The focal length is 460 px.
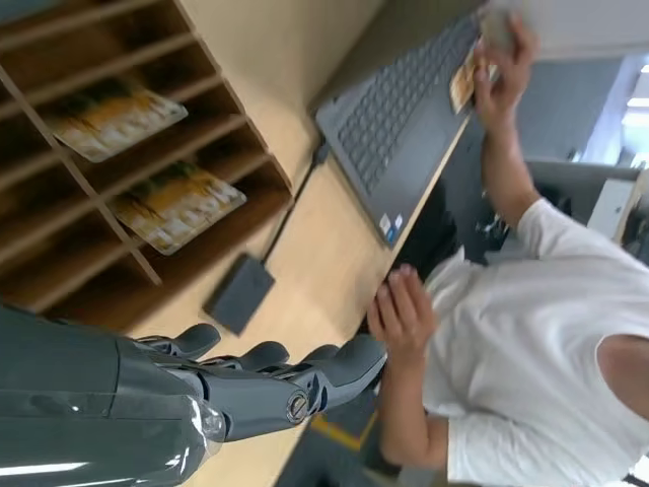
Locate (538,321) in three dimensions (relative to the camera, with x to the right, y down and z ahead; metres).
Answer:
(0.321, 0.116, 0.694)

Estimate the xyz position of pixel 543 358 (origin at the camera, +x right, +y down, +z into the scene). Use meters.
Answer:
(0.315, 0.167, 0.669)

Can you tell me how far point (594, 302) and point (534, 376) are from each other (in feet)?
0.494

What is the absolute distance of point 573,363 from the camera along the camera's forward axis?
2.146ft

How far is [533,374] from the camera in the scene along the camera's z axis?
666 millimetres

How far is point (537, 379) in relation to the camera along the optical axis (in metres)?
0.661

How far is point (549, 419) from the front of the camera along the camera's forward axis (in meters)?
0.645

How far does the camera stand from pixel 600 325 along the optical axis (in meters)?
0.675

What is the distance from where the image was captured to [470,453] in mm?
653

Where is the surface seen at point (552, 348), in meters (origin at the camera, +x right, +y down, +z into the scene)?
(0.328, 0.152, 0.670)

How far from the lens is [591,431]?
627mm

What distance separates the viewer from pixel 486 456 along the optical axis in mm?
649

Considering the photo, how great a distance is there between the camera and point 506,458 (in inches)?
25.34
